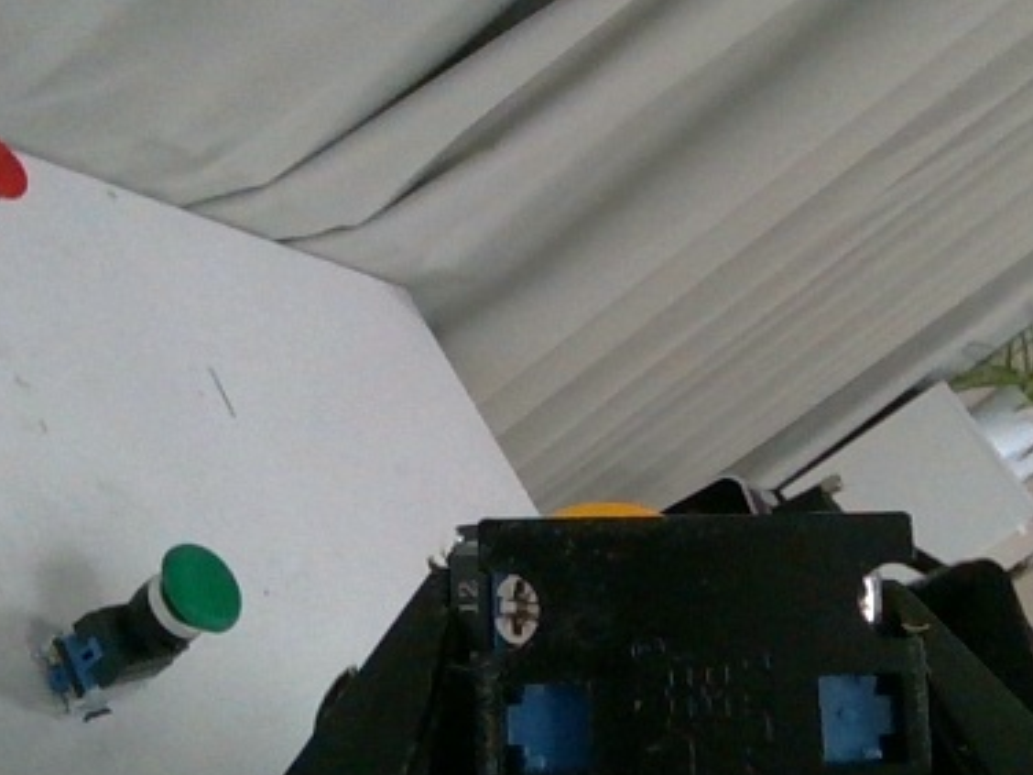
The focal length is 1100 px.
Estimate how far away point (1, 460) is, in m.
0.472
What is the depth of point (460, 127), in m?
0.800
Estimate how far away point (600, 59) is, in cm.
83.5
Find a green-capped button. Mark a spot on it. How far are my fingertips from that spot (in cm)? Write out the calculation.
Where the fingertips would meet: at (651, 573), depth ≈ 10.2 cm
Green-capped button: at (204, 594), depth ≈ 42.5 cm
Ahead = object depth − fingertip depth = 42.5 − 10.2 = 32.3 cm
Right of the fingertips ≈ -14.6 cm
Down from the fingertips ≈ 7.7 cm
Total distance = √(ahead² + right² + down²) = √(32.3² + (-14.6)² + 7.7²) = 36.3 cm
